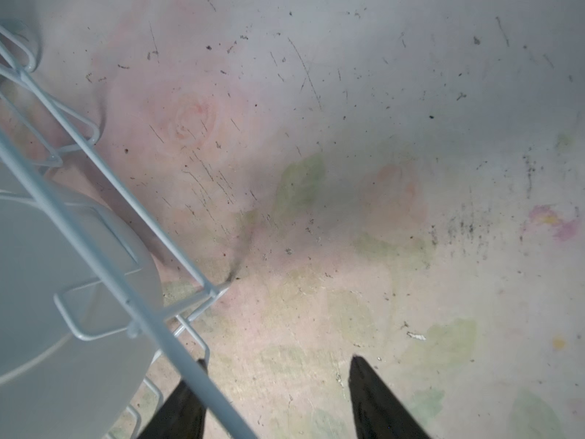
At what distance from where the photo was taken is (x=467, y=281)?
165mm

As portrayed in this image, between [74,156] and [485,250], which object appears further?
[74,156]

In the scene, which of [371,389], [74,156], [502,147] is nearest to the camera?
[371,389]

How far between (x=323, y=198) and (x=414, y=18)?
0.122 m

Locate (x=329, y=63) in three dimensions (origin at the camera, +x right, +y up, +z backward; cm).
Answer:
(2.5, 9.8, -17.4)

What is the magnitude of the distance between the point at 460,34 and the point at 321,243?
0.152 meters

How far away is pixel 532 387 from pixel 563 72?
0.599ft

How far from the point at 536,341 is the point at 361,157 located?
0.155 metres

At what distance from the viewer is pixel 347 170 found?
0.566ft

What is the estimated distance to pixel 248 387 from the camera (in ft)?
0.582

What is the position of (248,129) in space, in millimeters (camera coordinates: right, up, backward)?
(-32, 60, -178)

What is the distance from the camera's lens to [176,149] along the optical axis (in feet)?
0.600

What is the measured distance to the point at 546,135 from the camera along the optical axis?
163mm

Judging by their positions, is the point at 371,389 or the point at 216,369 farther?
the point at 216,369

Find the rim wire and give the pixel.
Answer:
(46,198)

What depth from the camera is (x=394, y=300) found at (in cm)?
16.9

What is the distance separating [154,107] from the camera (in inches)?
7.26

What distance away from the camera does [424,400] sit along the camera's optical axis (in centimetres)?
16.7
